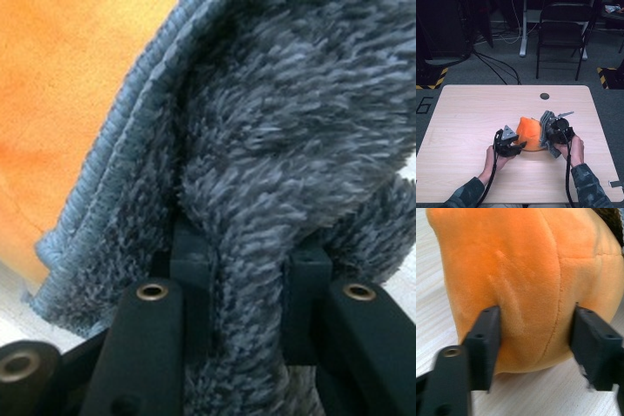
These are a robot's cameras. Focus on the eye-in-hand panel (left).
the grey cloth seen at column 321, row 131 z distance from camera (inches): 2.7
lens-to-spot at column 16, row 242 distance (inches): 3.6
the spot at column 266, row 141 distance from viewpoint (inches): 2.8
the spot at column 200, row 92 depth from viewpoint (inches): 2.9
the spot at column 280, row 236 camera depth (inches): 2.9
depth of the spot at column 122, row 187 (inches): 2.8
